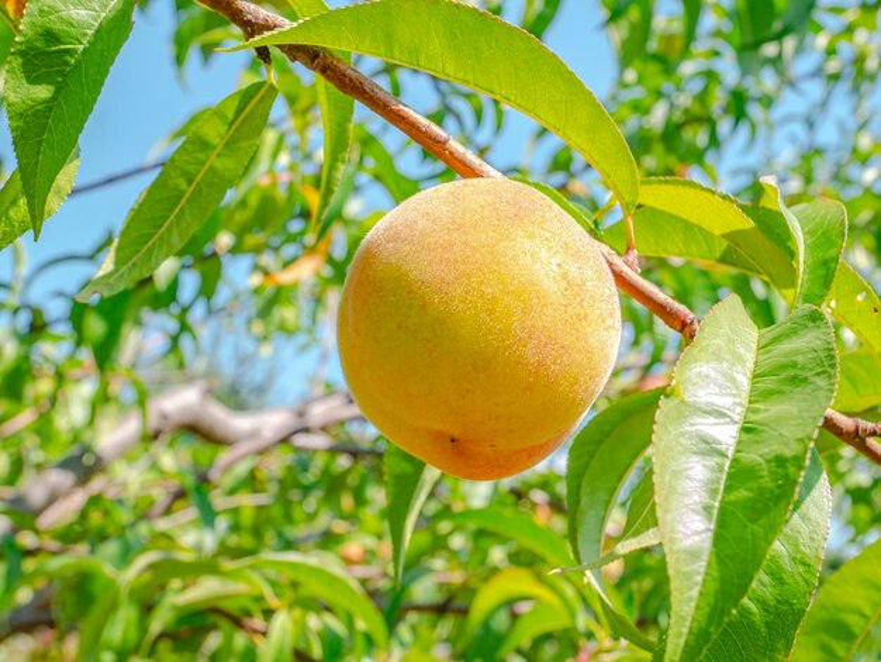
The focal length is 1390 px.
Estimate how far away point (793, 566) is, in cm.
30.4
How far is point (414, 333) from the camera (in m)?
0.329
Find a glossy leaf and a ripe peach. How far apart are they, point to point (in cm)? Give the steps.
Glossy leaf: pixel (185, 190), depth ~ 40.8 cm
Ripe peach: pixel (479, 326), depth ~ 32.7 cm
Gap across the image ~ 9.3 cm
Depth gap = 40.8 - 32.7 = 8.1 cm
Distance = sqrt(gap across the image**2 + depth gap**2) = sqrt(9.3**2 + 8.1**2) = 12.3 cm
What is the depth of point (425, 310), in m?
0.328
